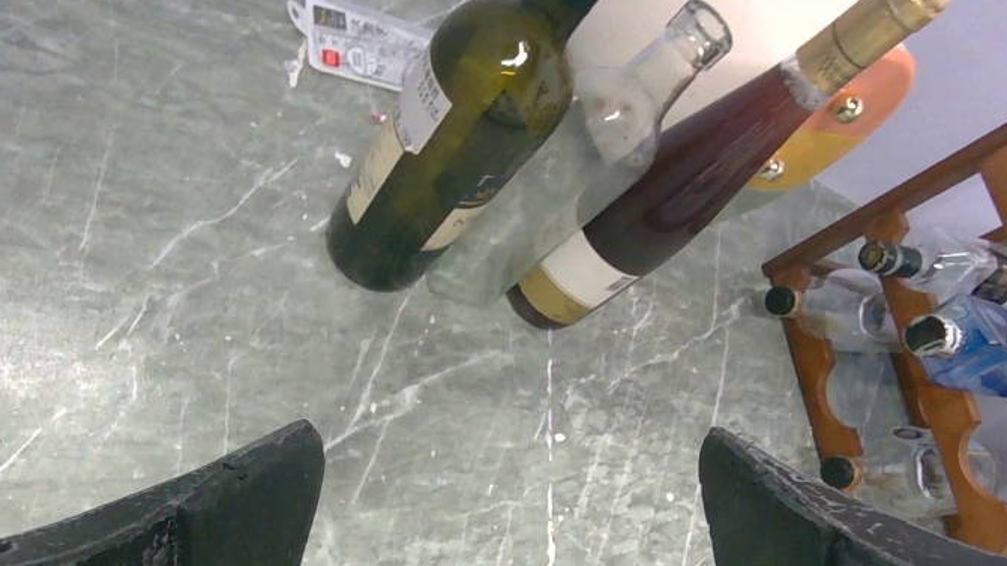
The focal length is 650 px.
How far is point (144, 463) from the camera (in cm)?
33.6
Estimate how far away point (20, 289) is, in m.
0.33
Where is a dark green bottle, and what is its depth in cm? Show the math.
Position in the image: (486, 96)
Edge pixels: (406, 79), (516, 169)
Span in pixels = sqrt((516 - 406)^2 + (169 - 79)^2) = 142 px
Actual span: about 6.9 cm
Depth = focal length * actual span / span in pixels = 650 * 6.9 / 142 = 31.6 cm
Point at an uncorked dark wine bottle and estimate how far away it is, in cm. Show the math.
Position in the image: (721, 146)
Edge pixels: (696, 114), (752, 175)
Span in pixels = sqrt((752 - 696)^2 + (175 - 114)^2) = 83 px
Actual span: about 4.7 cm
Depth = focal length * actual span / span in pixels = 650 * 4.7 / 83 = 36.8 cm
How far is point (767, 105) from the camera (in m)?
0.34
